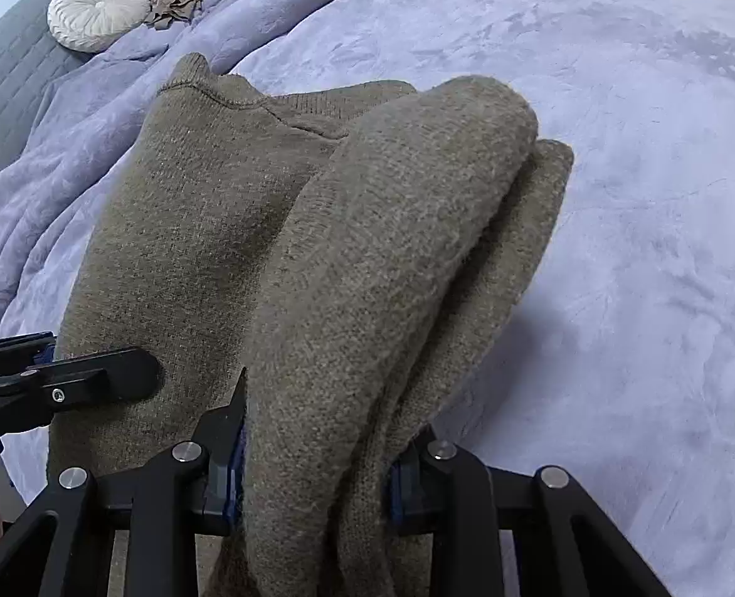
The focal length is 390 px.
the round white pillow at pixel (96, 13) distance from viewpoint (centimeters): 74
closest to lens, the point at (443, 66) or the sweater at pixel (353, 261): sweater at pixel (353, 261)
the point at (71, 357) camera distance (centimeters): 11
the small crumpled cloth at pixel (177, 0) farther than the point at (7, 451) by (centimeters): 48
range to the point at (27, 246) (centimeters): 45
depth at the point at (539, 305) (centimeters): 20
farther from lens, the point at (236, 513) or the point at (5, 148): point at (5, 148)
